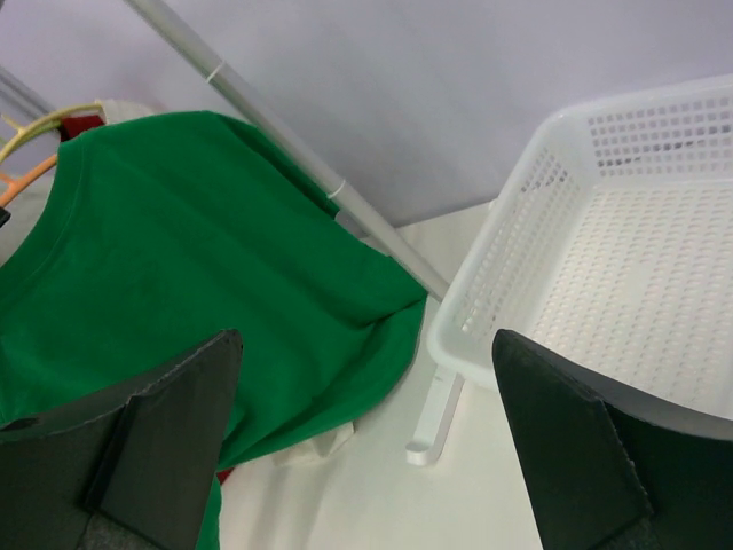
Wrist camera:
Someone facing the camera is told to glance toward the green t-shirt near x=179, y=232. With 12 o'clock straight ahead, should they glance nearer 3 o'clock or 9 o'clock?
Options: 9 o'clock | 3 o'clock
3 o'clock
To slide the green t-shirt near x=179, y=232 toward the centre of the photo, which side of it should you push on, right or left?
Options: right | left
left
